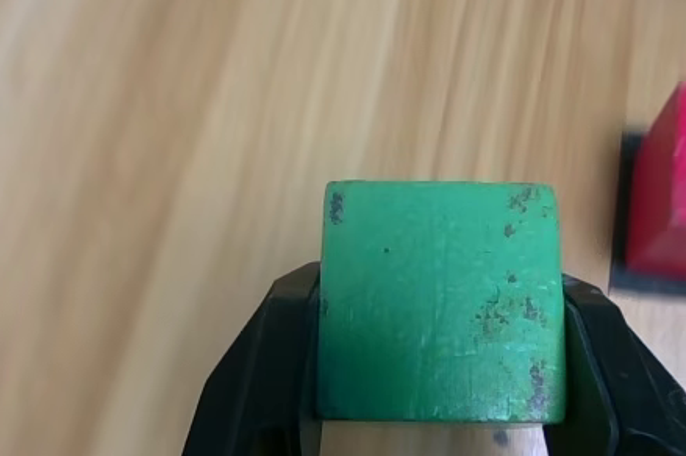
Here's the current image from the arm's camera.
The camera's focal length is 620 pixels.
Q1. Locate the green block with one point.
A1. (441,300)

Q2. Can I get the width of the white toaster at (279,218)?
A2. This photo doesn't show any white toaster.

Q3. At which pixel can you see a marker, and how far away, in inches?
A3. This image doesn't seem to have a marker in it.

